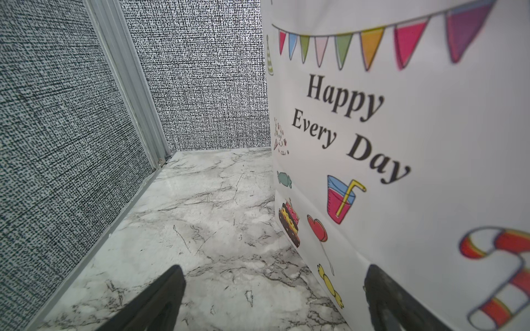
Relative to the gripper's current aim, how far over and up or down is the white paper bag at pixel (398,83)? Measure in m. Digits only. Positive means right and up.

[+0.051, +0.084]

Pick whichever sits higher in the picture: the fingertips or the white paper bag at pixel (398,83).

the white paper bag at pixel (398,83)

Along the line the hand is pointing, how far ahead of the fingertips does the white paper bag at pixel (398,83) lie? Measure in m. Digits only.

0.016

